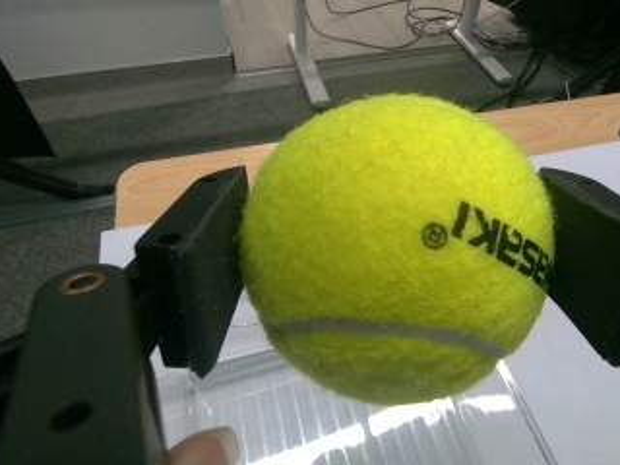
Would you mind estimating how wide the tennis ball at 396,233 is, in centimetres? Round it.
7

